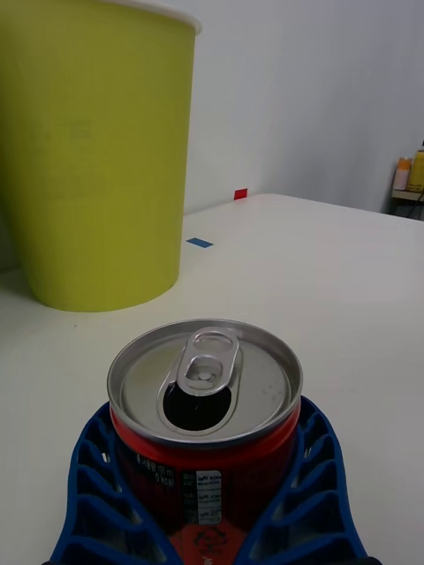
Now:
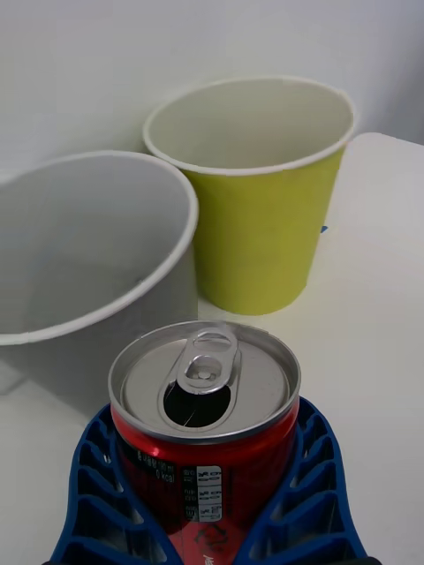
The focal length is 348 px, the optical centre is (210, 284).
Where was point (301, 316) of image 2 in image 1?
[164, 314]
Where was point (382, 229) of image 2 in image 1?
[279, 247]
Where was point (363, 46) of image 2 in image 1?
[254, 103]
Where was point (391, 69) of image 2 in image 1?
[286, 141]
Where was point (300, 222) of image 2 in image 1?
[136, 136]
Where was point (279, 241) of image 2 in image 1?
[109, 162]
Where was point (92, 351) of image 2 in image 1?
out of view
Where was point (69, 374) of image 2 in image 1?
out of view
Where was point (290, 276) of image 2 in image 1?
[141, 244]
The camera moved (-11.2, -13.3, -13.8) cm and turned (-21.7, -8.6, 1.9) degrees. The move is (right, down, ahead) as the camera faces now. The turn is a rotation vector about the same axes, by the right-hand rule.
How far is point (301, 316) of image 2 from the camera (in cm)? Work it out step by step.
Match in image 1: (164, 314)
Lens distortion: small
With the camera's turn undone = (164, 314) rotated by (21.7, 8.6, -1.9) degrees = (215, 180)
Disparity in y = 180 - 316 = -136 px
Pixels from centre = 180 - 284 = -104 px
Depth = (focal length * move down - pixels from centre * move ahead) / disparity = (348 * (-13.3) - (-104) * (-13.8)) / (-136) = (-4628.4 - 1435.2) / (-136) = -6063.6 / (-136) = 44.6 cm
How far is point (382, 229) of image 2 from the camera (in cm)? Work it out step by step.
Match in image 1: (279, 247)
Lens distortion: small
With the camera's turn undone = (279, 247) rotated by (21.7, 8.6, -1.9) degrees = (345, 91)
Disparity in y = 91 - 229 = -138 px
Pixels from centre = 91 - 284 = -193 px
Depth = (focal length * move down - pixels from centre * move ahead) / disparity = (348 * (-13.3) - (-193) * (-13.8)) / (-138) = (-4628.4 - 2663.4) / (-138) = -7291.8 / (-138) = 52.8 cm
